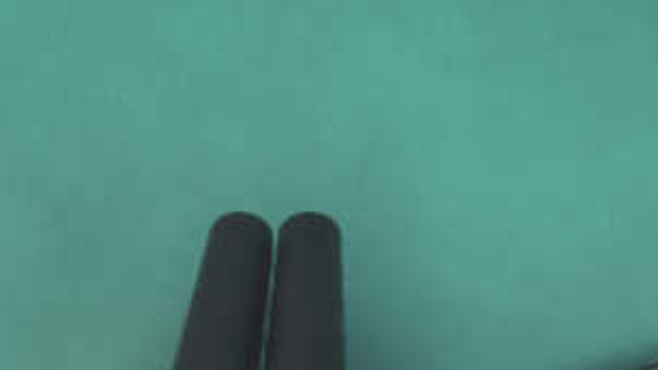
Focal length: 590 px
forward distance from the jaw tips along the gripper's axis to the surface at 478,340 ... 2.1 centimetres.
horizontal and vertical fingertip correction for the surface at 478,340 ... Right 4.9 centimetres, then down 5.0 centimetres.
